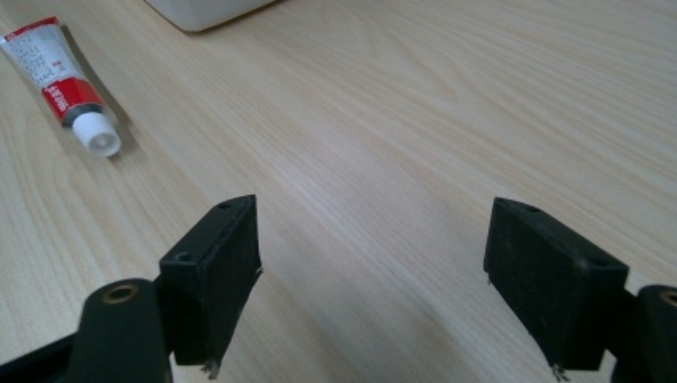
Less than 0.5 m from the camera: is that where the surface at (455,29) is?
a) Yes
b) No
a
I need to know which is nearer the camera, the surface at (107,82) or the surface at (197,158).
a) the surface at (197,158)
b) the surface at (107,82)
a
which one is more distant the surface at (546,149) or the surface at (63,284)
a) the surface at (63,284)
b) the surface at (546,149)
b
